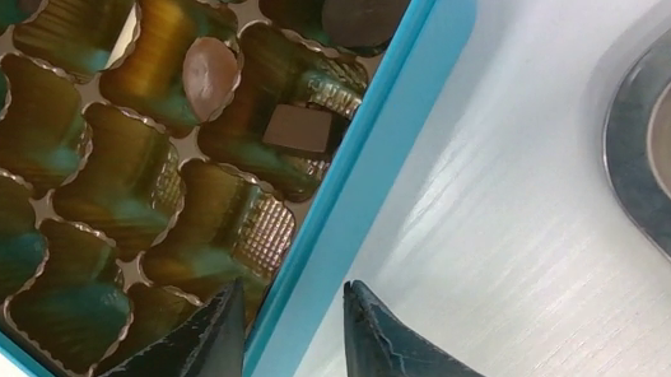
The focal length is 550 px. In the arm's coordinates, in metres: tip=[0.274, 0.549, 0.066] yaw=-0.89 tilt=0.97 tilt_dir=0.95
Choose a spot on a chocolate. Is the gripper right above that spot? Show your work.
Chocolate: at (209, 66)
Where the gripper would land: (293, 290)
Gap right in the image ≈ -0.035 m
Gap up in the image ≈ 0.070 m
Image right, in the arm's axes = (cos(yaw), sin(yaw)) = (cos(-0.89), sin(-0.89)) = (0.629, -0.777)
Image up, in the arm's axes = (-sin(yaw), cos(yaw)) = (0.777, 0.629)
Move = gap right × image right + gap up × image up = -0.035 × (0.629, -0.777) + 0.070 × (0.777, 0.629) = (0.032, 0.071) m
Goal = tip + move = (0.274, 0.549) + (0.032, 0.071) = (0.306, 0.620) m
Length of the move = √(0.032² + 0.071²) = 0.078 m
Lined up (within 0.02 m)? 0.078 ≥ 0.02, so no
